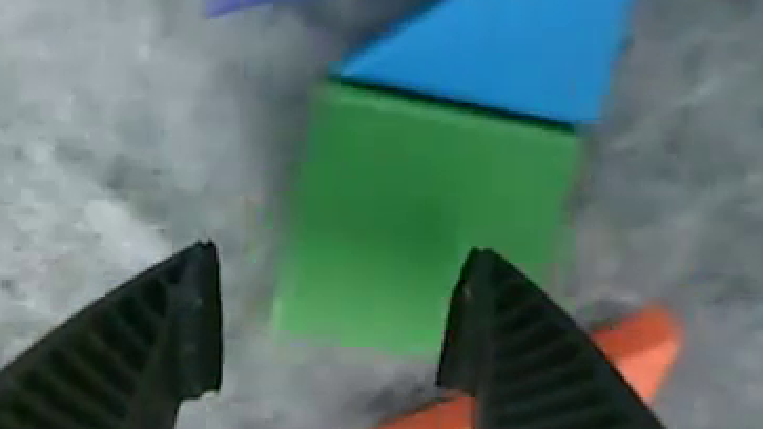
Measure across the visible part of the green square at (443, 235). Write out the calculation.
True size ≈ 3.7 cm
Edges: (293, 203), (556, 259)
Size in the image = sqrt((556 - 293)^2 + (259 - 203)^2) = 269 px
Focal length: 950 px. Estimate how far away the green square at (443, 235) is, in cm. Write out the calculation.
Distance from the camera = focal length * true size / size in the image = 950 * 3.7 / 269 = 13.1 cm
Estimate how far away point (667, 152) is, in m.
0.14
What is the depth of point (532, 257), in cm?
13.1
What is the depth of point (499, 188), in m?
0.13
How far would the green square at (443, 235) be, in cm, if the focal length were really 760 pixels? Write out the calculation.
Distance from the camera = focal length * true size / size in the image = 760 * 3.7 / 269 = 10.5 cm
